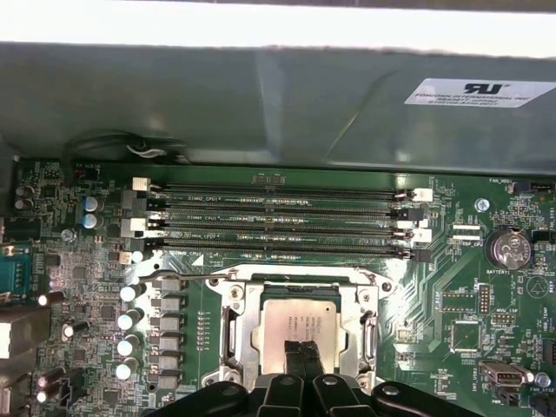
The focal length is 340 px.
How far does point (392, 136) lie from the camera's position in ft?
0.418

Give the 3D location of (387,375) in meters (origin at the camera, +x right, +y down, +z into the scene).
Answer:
(0.060, 0.089, 0.187)

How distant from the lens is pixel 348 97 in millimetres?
91

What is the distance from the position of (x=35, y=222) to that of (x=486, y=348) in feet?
0.844

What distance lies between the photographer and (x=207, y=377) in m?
0.186

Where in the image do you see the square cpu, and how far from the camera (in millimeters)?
(301, 321), 179 millimeters

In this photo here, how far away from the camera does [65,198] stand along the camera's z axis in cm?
19.0

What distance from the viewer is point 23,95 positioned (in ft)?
0.329

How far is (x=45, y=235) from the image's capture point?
0.190 meters

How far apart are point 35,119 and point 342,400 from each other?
13.9cm

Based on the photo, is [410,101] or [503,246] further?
[503,246]

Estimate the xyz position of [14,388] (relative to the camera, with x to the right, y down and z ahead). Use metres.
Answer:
(-0.136, 0.091, 0.176)

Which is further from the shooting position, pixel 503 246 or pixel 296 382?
pixel 503 246

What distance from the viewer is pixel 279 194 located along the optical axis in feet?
0.619

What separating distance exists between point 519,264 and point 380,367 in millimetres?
93

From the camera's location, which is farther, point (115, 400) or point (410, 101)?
point (115, 400)

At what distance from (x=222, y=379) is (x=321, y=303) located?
0.066m

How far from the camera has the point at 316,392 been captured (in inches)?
4.14
